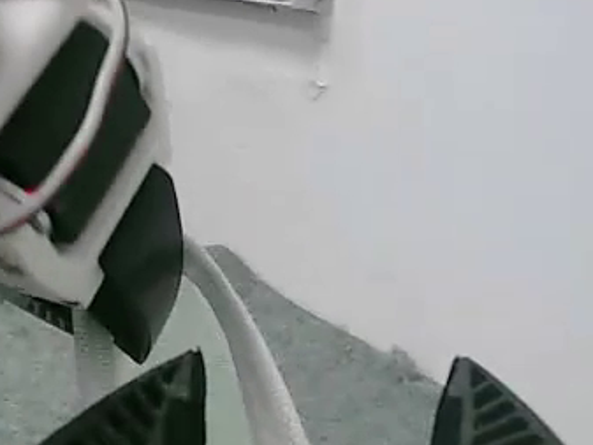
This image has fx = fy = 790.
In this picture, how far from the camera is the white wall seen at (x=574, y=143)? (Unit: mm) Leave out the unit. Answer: 476
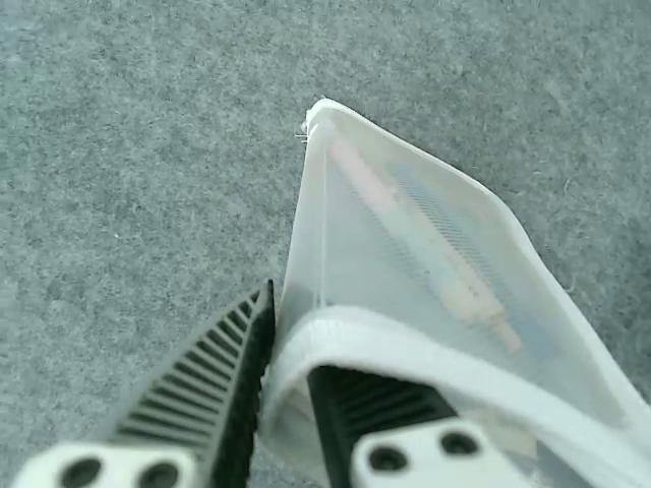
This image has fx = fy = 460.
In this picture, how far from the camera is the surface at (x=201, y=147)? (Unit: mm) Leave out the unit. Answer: 257
